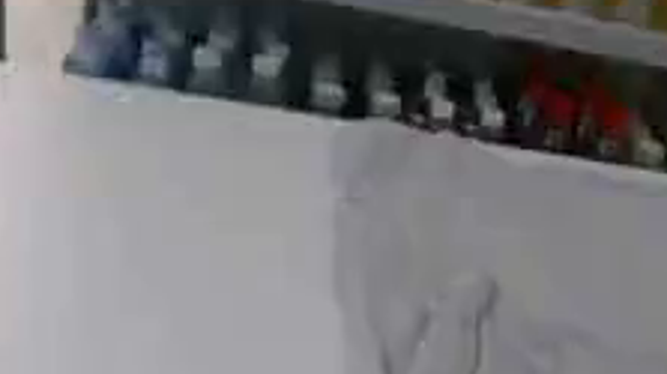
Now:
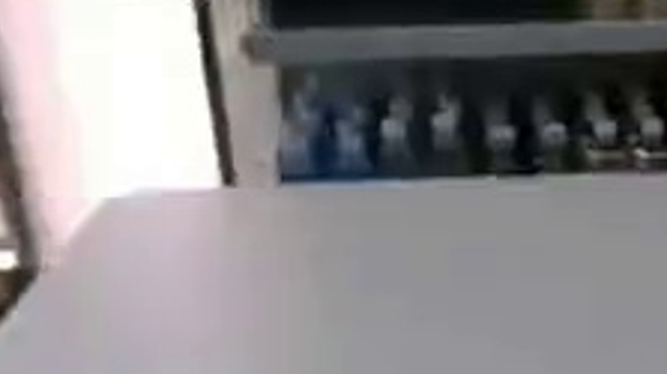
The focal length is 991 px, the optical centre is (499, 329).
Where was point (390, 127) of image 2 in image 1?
[204, 57]
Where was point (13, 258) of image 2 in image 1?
out of view
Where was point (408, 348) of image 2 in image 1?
[104, 302]
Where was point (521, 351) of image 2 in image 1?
[268, 334]
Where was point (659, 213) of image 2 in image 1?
[487, 192]
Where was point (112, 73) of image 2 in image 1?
out of view
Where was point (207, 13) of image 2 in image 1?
out of view
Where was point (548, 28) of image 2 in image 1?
out of view
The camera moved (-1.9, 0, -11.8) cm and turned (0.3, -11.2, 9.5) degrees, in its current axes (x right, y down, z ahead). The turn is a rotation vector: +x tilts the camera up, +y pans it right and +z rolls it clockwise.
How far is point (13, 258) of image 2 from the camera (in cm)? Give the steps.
In image 1: out of view, so can't triangulate
Depth by eye: about 210.7 cm
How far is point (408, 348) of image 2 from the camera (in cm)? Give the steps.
In image 1: (104, 302)
Lens distortion: small
Without the rotation = (104, 302) rotated by (-0.3, 11.2, -9.5) degrees = (315, 355)
Shift in x = 315 - 408 = -93 px
Pixels from centre = 315 - 499 = -184 px
Depth = (focal length * move right - pixels from centre * move ahead) / shift = (991 * (-1.9) - (-184) * (-11.8)) / (-93) = (-1882.9 - 2171.2) / (-93) = -4054.1 / (-93) = 43.6 cm
